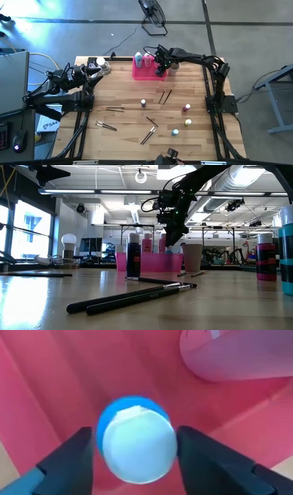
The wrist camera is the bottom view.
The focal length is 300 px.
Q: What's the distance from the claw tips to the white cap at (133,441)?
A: 0.3in
